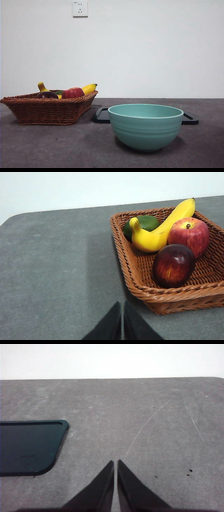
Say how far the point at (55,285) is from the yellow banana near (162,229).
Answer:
~22.3cm.
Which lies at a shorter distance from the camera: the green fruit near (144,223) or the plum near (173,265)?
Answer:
The plum.
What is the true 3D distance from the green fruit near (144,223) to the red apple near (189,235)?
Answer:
~11.0cm.
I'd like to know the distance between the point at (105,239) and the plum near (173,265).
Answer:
~24.1cm.
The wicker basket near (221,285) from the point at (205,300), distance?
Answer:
~3.7cm.
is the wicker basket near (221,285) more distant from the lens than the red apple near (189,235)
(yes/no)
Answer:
No.
